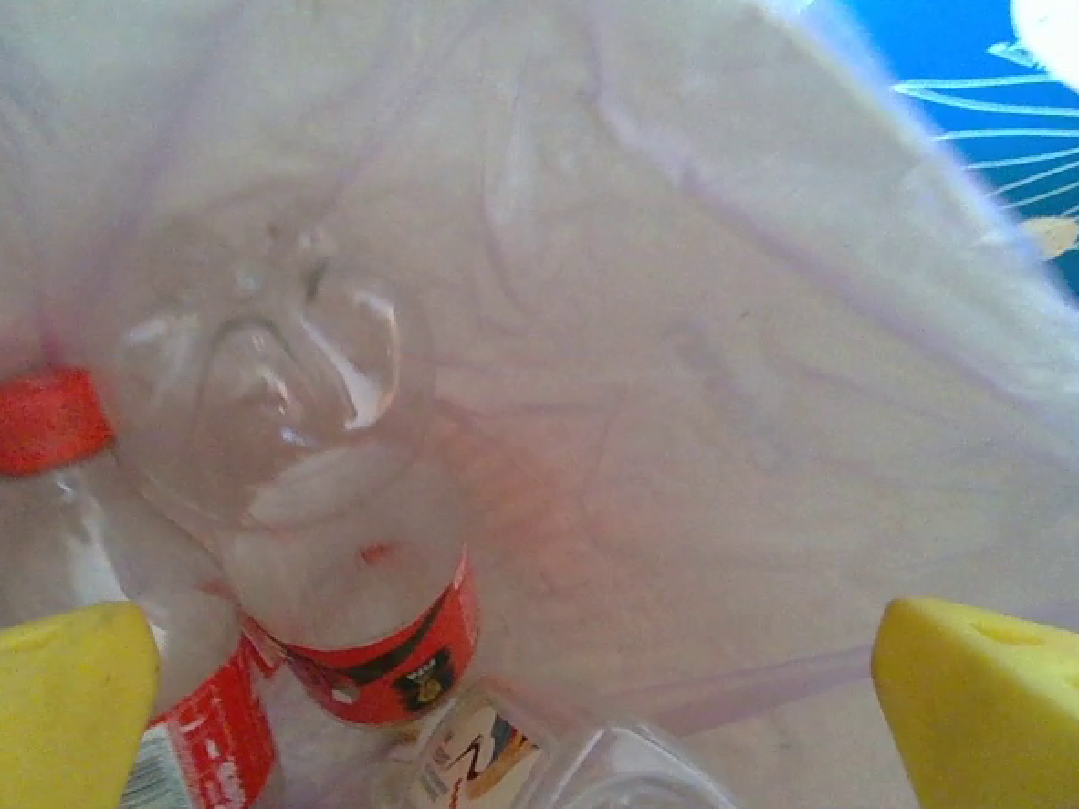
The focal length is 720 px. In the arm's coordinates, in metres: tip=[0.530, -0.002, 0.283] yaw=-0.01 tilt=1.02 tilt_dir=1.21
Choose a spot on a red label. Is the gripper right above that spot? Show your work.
Red label: pixel (373, 685)
Going straight down, the gripper lands at: (271, 696)
Gap right in the picture ≈ 0.029 m
Gap up in the picture ≈ 0.003 m
Picture right, in the arm's axes = (cos(yaw), sin(yaw)) = (cos(-0.01), sin(-0.01)) = (1.000, -0.010)
Picture up, in the arm's axes = (-sin(yaw), cos(yaw)) = (0.010, 1.000)
Move = gap right · picture right + gap up · picture up = 0.029 · (1.000, -0.010) + 0.003 · (0.010, 1.000) = (0.029, 0.003) m
New position = tip + move = (0.530, -0.002) + (0.029, 0.003) = (0.559, 0.001) m
Length of the move = √(0.029² + 0.003²) = 0.029 m
Lined up (within 0.02 m)? 0.029 ≥ 0.02, so no
